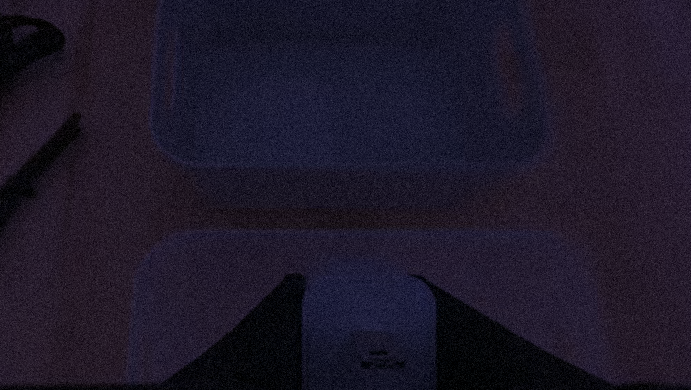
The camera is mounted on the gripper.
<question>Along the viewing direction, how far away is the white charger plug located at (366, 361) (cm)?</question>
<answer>7.4 cm</answer>
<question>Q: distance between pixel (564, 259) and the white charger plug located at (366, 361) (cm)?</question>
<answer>26.3 cm</answer>
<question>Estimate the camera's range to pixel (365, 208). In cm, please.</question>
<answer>28.8 cm</answer>
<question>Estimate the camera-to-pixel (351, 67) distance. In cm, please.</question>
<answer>32.2 cm</answer>
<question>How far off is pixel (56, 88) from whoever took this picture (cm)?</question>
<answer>28.3 cm</answer>
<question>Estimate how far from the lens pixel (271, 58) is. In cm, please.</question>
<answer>31.5 cm</answer>
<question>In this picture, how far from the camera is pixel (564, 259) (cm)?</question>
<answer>29.9 cm</answer>
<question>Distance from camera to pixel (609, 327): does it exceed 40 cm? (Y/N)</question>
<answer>N</answer>
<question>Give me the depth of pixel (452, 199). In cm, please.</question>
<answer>28.4 cm</answer>
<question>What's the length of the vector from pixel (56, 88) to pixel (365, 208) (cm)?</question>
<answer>21.6 cm</answer>
